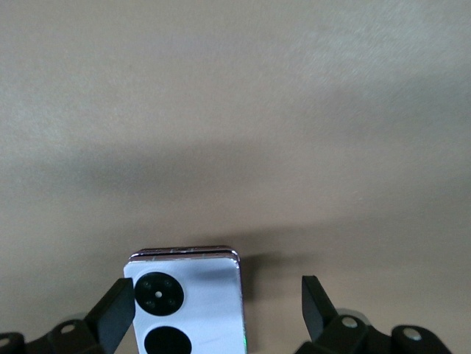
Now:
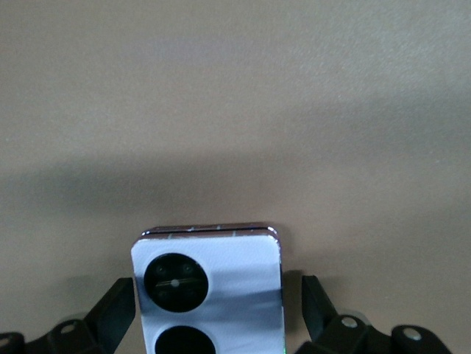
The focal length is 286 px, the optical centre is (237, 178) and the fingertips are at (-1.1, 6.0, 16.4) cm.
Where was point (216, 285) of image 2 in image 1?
[190, 295]
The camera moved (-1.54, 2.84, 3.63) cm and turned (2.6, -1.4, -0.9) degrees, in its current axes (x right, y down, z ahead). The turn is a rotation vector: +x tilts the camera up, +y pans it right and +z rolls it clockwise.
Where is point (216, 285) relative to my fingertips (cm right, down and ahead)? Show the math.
Same point in image 1: (190, 295)
Lens distortion: small
Corrected for the turn = (190, 295) rotated by (-2.6, 1.4, 0.9) degrees = (194, 309)
Parallax in y = 309 - 285 = 24 px
Pixels from centre = 309 - 178 = 131 px
Depth = (focal length * move down - pixels from centre * move ahead) / parallax = (286 * 2.84 - 131 * 3.63) / 24 = (812.24 - 475.53) / 24 = 336.71 / 24 = 14.0 cm
Right of the camera = (x - centre x) * depth / focal length = (216 - 237) * 14.0 / 286 = -1.0 cm
Down from the camera = (y - centre y) * depth / focal length = (285 - 178) * 14.0 / 286 = 5.2 cm
From the fingertips = (right, down, depth) - fingertips = (-1.0, 5.2, 14.0) - (-1.1, 6.0, 16.4) = (0.1, -0.8, -2.4) cm
Would the fingertips close on that exact spot? yes
